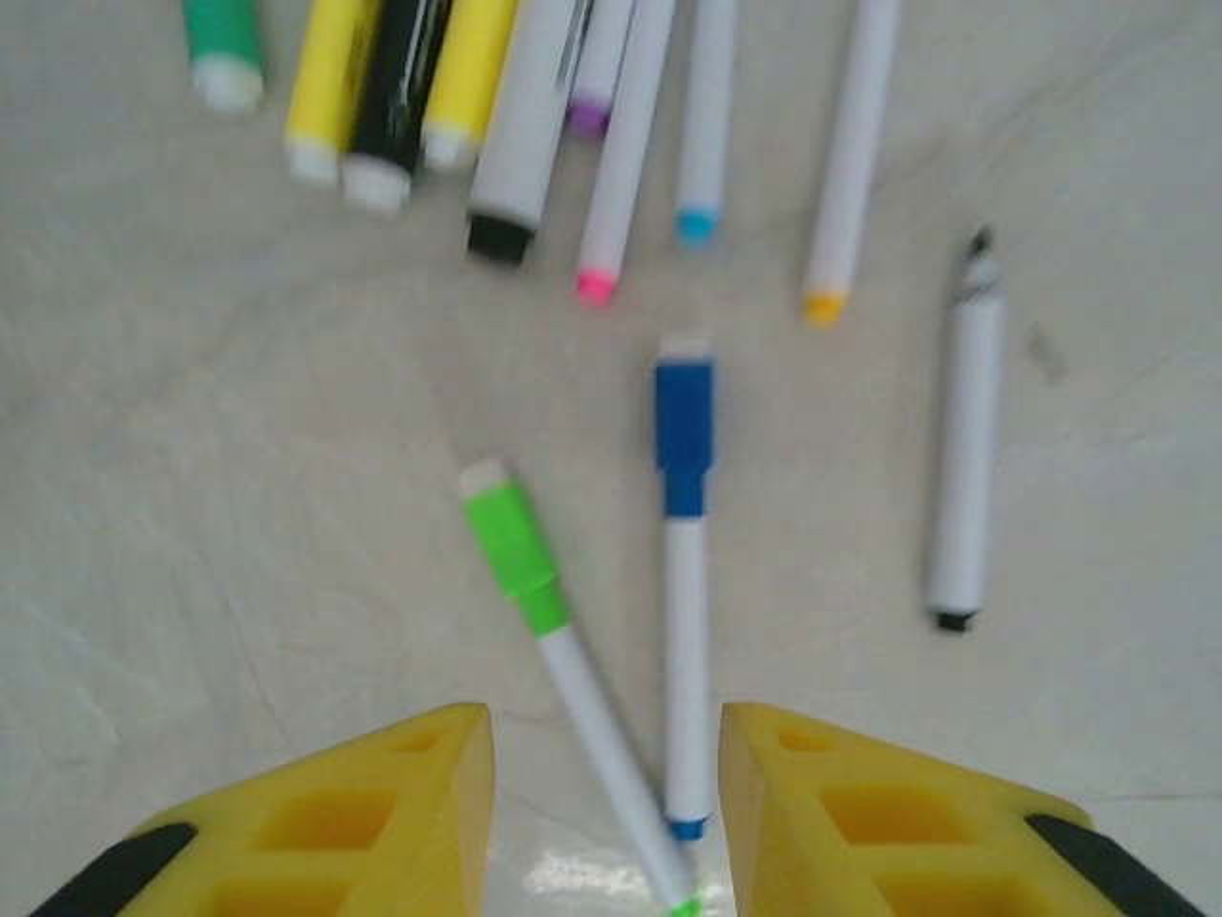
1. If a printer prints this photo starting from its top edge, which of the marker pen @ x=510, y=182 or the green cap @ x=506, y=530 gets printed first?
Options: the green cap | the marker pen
the marker pen
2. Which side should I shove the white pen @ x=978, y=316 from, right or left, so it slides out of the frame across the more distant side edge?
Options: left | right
right
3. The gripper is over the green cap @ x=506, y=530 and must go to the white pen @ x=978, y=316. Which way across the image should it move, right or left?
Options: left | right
right
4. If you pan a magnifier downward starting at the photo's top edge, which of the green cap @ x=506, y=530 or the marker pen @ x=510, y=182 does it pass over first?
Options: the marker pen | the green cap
the marker pen
